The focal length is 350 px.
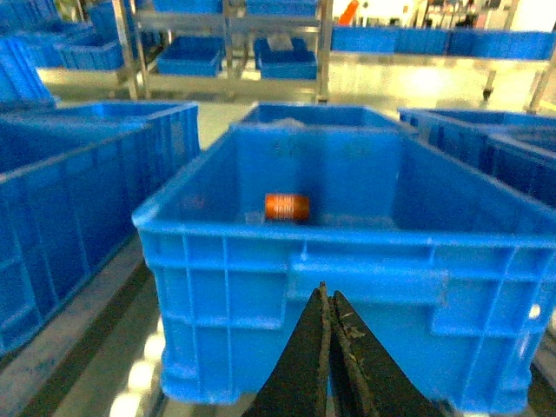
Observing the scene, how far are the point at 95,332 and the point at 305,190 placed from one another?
40.7cm

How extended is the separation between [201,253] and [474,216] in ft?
0.958

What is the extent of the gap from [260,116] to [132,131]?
50.3cm

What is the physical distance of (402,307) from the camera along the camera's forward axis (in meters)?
0.252

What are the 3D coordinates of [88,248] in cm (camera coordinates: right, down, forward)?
(-25.2, 4.2, 44.9)

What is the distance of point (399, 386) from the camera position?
0.213ft

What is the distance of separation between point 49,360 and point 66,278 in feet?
0.406

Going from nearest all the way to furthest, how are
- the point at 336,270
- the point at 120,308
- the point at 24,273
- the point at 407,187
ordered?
the point at 336,270, the point at 24,273, the point at 120,308, the point at 407,187

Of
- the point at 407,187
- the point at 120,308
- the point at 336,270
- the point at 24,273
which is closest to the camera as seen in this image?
the point at 336,270

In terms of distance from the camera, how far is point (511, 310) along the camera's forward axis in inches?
10.01

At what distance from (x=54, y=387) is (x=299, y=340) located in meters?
0.317

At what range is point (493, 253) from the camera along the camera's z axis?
0.762ft

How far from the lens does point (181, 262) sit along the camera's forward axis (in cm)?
23.6

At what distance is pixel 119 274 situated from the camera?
0.432 metres

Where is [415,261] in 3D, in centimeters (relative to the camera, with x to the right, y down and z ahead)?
(8.7, 2.9, 23.0)

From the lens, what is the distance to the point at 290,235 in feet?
0.727

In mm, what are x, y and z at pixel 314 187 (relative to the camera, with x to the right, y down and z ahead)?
(57, -54, 643)

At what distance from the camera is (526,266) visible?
0.781 ft

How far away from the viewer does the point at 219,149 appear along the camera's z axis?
1.561 feet

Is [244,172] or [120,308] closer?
[120,308]

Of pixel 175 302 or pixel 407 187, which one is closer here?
pixel 175 302

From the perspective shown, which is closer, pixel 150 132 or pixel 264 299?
pixel 264 299

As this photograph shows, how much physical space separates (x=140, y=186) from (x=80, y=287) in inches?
9.00
